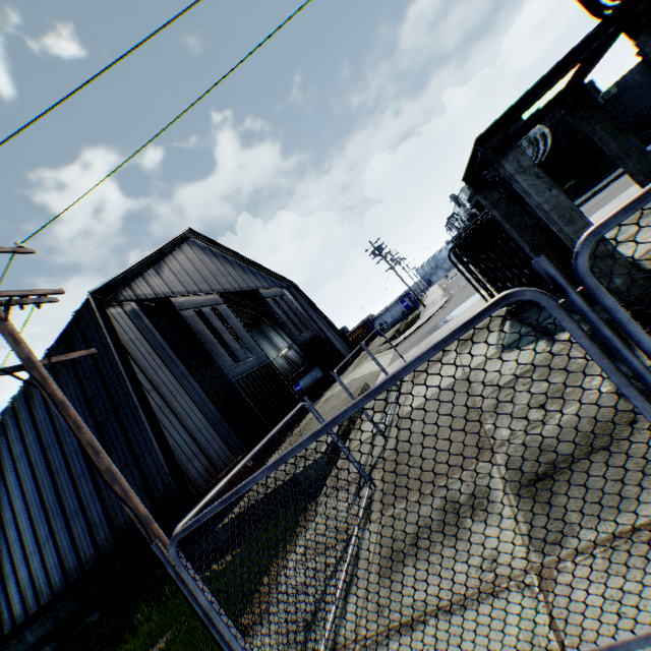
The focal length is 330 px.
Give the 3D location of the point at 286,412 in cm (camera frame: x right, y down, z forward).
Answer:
(-240, 534, 1997)

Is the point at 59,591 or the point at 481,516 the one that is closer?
the point at 481,516

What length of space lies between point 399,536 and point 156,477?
36.4ft

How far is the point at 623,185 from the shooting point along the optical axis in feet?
54.4

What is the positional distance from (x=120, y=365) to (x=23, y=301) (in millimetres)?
7776

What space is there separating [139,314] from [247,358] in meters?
6.63

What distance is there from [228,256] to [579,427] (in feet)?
92.7

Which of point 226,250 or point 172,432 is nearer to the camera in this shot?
point 172,432

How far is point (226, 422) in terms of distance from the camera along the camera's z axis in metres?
16.0

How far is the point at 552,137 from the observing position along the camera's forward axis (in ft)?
85.5

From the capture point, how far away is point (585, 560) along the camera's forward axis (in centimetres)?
257

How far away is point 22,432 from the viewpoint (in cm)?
1672

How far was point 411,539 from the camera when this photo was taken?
4.25 metres

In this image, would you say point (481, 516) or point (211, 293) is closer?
point (481, 516)

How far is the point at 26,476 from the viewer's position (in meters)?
16.4

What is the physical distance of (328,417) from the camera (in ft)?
47.1

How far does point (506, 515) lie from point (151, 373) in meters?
14.8

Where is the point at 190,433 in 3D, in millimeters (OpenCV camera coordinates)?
(-5836, 4691, 14094)

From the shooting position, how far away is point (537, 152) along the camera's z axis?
7809 mm

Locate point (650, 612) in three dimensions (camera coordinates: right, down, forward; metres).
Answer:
(2.04, 1.81, 2.04)

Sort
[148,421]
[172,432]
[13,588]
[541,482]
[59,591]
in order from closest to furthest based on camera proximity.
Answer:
[541,482] < [148,421] < [172,432] < [59,591] < [13,588]

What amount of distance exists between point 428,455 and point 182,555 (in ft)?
14.2

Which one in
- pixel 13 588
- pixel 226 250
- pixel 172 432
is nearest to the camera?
pixel 172 432
